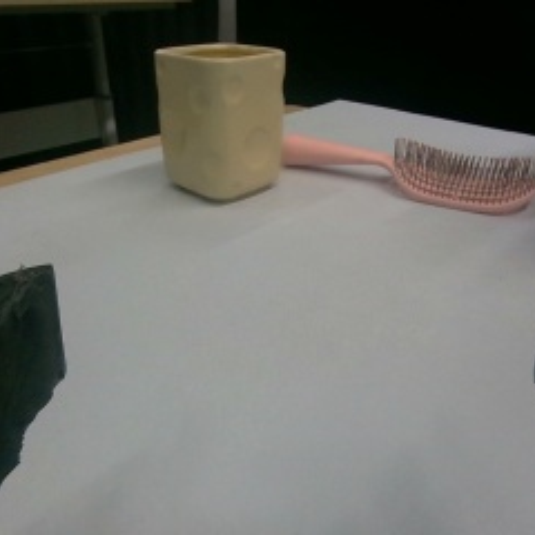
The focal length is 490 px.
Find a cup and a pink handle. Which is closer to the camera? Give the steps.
Cup: pixel (219, 79), depth ≈ 34.0 cm
Pink handle: pixel (308, 150), depth ≈ 45.3 cm
Compare the depths: 34.0 < 45.3
Closer: cup
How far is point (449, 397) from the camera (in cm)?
21.4
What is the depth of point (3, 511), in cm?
16.6
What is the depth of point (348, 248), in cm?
33.3
